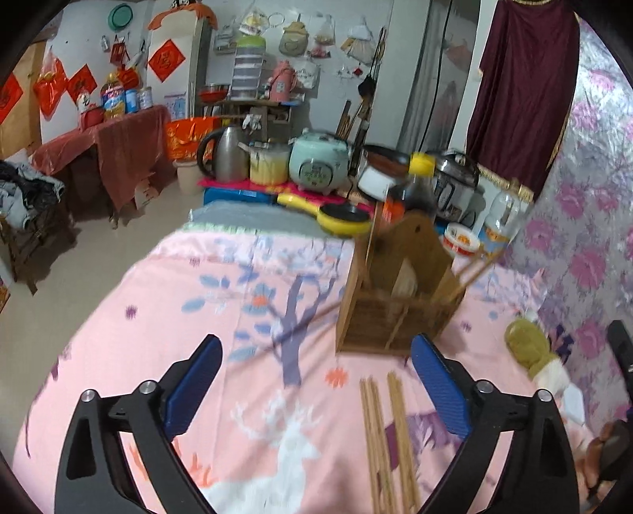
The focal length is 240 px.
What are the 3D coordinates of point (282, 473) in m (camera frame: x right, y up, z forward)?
(-0.036, -0.209, 0.182)

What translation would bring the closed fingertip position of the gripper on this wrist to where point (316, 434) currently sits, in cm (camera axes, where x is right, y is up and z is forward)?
(-0.1, -14.9, 9.5)

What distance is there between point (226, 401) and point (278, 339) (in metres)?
0.12

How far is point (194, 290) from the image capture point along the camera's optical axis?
0.38 meters

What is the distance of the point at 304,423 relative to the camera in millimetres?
235

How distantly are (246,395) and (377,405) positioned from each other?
0.16 meters

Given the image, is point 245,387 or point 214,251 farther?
point 214,251

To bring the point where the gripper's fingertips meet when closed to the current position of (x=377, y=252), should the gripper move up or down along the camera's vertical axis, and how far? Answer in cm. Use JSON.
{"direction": "up", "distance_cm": 5.6}

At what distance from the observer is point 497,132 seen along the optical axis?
662 mm

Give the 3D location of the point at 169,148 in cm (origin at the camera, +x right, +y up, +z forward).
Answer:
(-115.7, 94.0, 146.9)

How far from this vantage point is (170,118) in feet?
4.75

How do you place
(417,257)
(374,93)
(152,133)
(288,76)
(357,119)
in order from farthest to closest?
(357,119), (374,93), (288,76), (152,133), (417,257)

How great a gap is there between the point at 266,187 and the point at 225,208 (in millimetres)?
219

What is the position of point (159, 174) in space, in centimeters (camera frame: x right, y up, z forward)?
(-131.9, 79.4, 160.3)

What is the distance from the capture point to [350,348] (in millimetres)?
322

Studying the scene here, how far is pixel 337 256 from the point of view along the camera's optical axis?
0.52 metres

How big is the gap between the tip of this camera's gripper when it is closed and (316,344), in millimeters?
215

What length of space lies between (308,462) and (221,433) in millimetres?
98

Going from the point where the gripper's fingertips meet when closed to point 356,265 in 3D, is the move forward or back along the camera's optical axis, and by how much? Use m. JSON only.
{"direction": "forward", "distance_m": 0.149}

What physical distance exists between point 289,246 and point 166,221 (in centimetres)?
133.3

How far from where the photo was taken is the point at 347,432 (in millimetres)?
232

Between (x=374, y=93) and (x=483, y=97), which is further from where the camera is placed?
(x=374, y=93)

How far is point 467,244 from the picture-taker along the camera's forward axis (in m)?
0.63

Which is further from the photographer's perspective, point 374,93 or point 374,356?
point 374,93

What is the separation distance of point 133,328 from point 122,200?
147.0cm

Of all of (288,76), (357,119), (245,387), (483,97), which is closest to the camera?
(245,387)

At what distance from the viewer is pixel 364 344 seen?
1.042 ft
